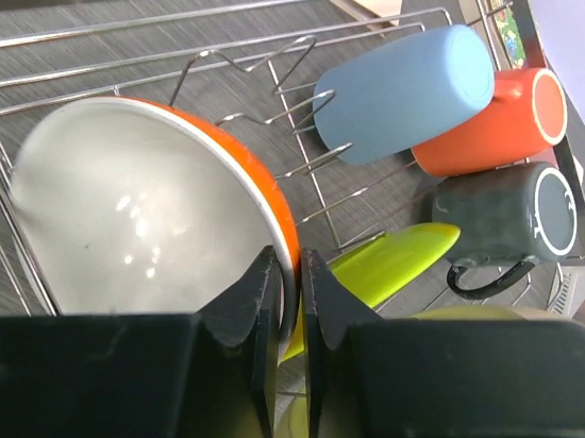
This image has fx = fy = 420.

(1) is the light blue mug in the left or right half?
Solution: right
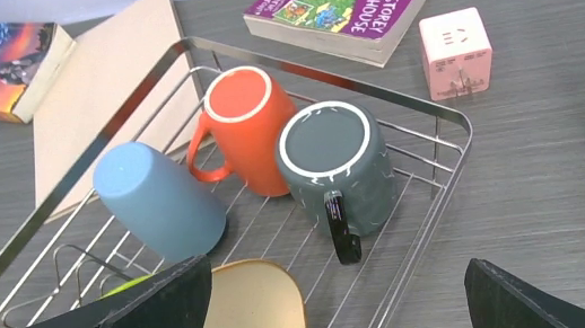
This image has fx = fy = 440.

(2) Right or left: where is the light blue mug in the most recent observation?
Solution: left
